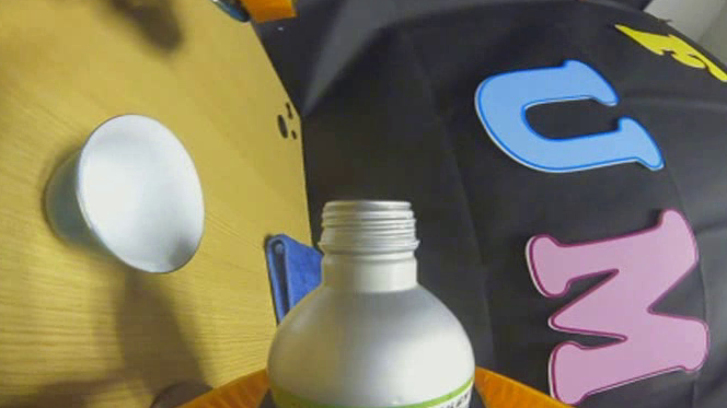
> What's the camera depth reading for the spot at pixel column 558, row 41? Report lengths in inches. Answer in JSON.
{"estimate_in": 19.2}
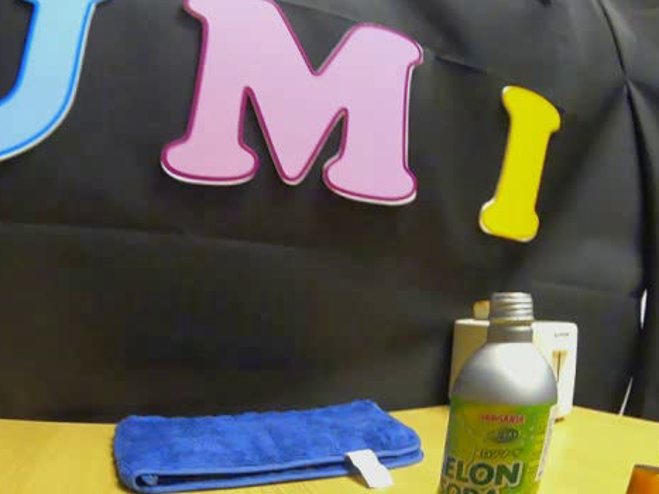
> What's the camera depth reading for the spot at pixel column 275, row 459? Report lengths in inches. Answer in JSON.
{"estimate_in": 15.9}
